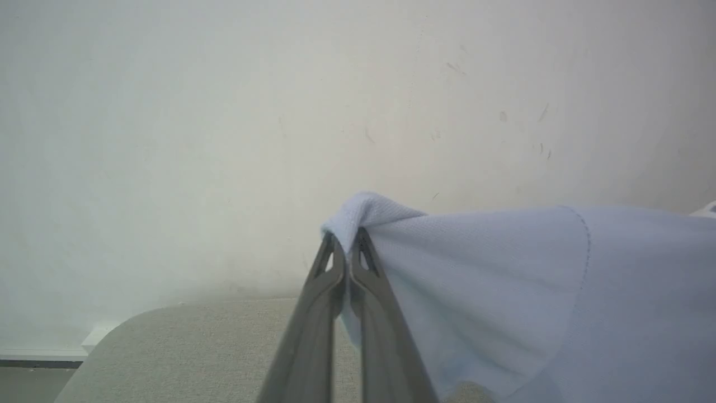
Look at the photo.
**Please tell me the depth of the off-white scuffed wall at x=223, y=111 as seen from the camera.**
It's 40.0 centimeters away.

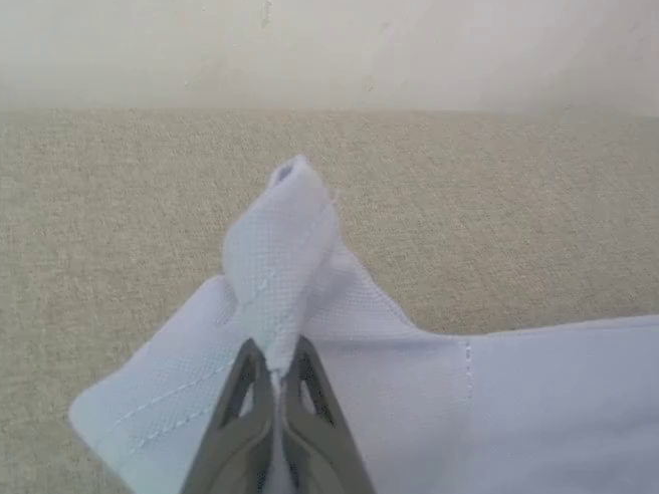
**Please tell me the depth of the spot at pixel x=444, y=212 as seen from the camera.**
It's 29.8 centimeters away.

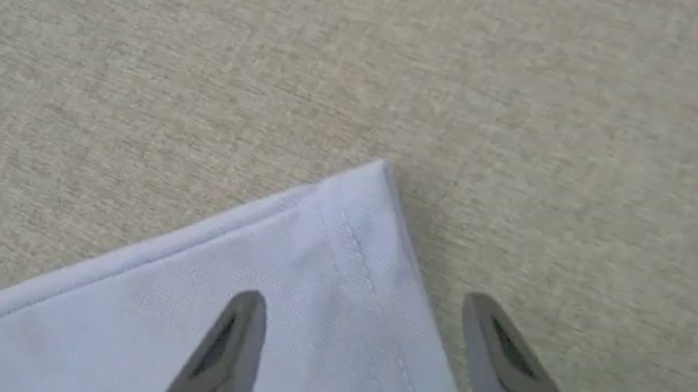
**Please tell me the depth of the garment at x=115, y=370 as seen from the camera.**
It's 13.0 centimeters away.

